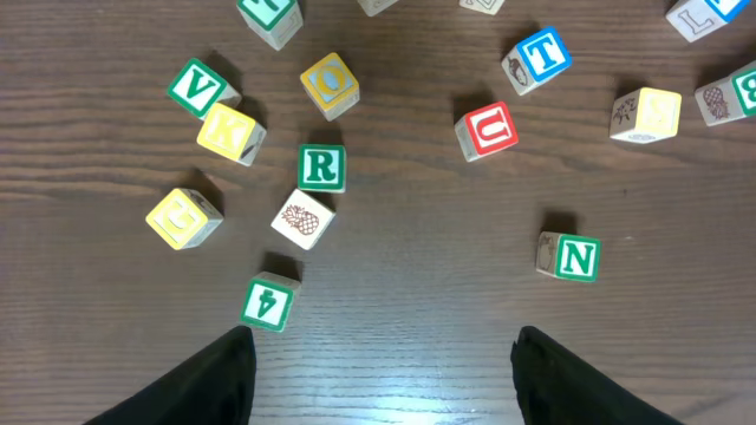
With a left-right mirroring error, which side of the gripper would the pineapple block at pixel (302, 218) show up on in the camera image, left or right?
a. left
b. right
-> b
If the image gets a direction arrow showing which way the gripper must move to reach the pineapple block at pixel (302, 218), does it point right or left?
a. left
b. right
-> a
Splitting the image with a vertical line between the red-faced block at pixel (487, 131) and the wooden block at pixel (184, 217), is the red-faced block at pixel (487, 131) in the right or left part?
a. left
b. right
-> b
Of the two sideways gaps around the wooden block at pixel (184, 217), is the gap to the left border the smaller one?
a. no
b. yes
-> b
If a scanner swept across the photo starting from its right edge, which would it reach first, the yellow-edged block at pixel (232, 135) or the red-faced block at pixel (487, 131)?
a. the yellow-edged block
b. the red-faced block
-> b
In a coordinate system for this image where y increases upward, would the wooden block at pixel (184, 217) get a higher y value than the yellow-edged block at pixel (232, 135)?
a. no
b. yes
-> a
